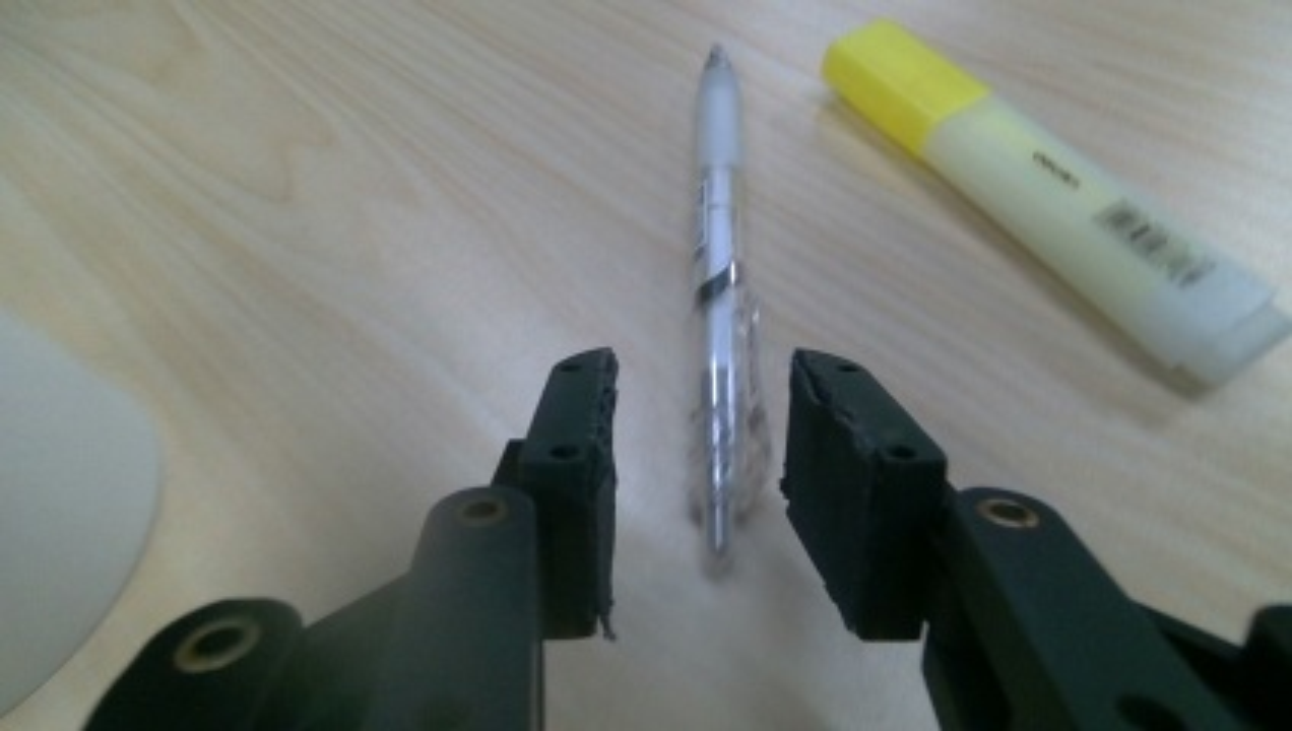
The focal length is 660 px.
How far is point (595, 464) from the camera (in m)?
0.078
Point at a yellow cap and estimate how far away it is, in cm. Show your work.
Position in the image: (885, 71)
Edges: (872, 119), (927, 46)
Span in pixels = sqrt((927 - 872)^2 + (119 - 46)^2) = 91 px
True span: about 2.3 cm
Distance from the camera = focal length * true span / span in pixels = 660 * 2.3 / 91 = 16.7 cm
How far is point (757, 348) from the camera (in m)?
0.147
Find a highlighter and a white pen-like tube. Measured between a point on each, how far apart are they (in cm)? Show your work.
Highlighter: pixel (1165, 284), depth: about 13.2 cm
White pen-like tube: pixel (732, 449), depth: about 13.0 cm
Difference in the image plane: about 9.4 cm
Depth difference = 13.2 - 13.0 = 0.2 cm
Straight-line distance = sqrt(difference in the image plane^2 + depth difference^2) = sqrt(9.4^2 + 0.2^2) = 9.4 cm
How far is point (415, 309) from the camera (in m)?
0.158
